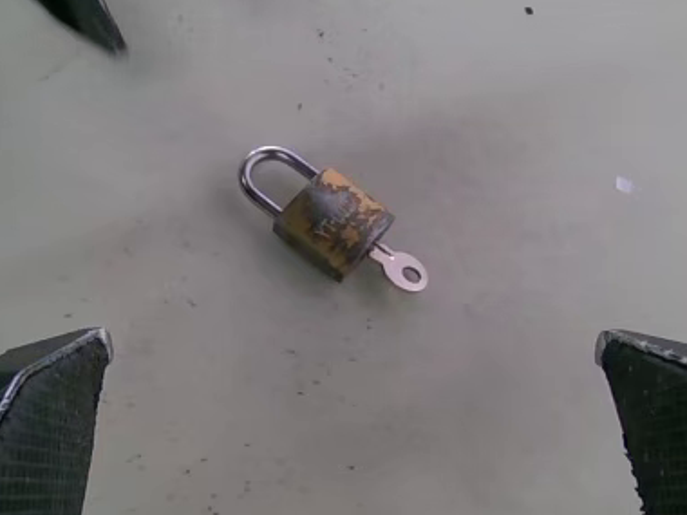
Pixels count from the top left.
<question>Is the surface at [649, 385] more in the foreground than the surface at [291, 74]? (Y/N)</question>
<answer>Y</answer>
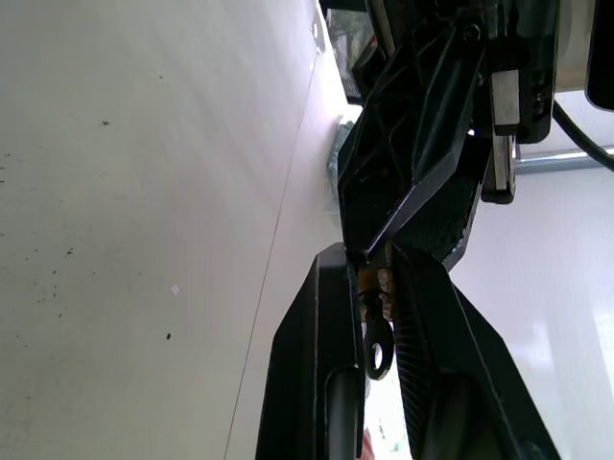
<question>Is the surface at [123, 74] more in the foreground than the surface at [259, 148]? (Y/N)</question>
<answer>Y</answer>
